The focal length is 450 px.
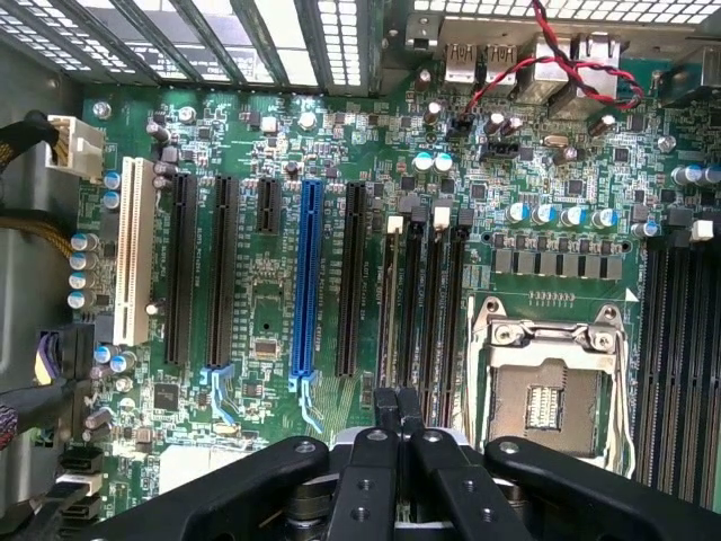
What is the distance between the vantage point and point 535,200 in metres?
0.21

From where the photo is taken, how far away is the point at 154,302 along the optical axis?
20.9cm

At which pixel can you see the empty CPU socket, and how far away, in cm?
[546, 384], 20.8 cm

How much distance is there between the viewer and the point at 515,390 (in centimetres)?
20.8

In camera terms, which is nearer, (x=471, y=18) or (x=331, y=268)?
(x=471, y=18)

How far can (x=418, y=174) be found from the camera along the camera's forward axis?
0.691 ft

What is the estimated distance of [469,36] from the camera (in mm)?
186

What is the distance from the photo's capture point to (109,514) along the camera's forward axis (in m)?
0.22

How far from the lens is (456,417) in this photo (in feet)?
0.69

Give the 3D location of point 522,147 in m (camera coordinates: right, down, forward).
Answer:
(0.077, -0.061, 0.209)

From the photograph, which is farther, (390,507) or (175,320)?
(175,320)

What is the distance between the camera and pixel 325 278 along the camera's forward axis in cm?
21.2

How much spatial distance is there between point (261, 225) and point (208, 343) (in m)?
0.06

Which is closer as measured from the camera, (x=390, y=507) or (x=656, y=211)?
(x=390, y=507)

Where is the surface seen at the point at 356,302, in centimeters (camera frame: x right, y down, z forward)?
(-0.1, 1.3, 20.7)

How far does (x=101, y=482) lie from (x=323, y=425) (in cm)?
11.4

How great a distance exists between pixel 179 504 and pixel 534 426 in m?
0.18

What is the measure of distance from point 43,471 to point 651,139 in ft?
1.08
